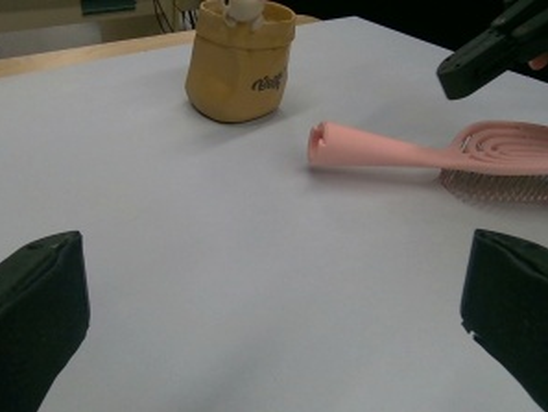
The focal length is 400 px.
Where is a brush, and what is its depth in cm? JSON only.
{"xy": [486, 161], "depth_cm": 27.0}
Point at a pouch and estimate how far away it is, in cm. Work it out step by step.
Pixel: (238, 63)
Edges: (193, 52), (287, 69)
Size in the image = sqrt((287 - 193)**2 + (69 - 52)**2) = 96 px
Physical size ~ 7.5 cm
Depth = focal length * physical size / size in the image = 400 * 7.5 / 96 = 31.2 cm
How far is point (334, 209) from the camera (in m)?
0.255
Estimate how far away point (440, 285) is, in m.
0.215
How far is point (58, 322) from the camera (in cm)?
7.9
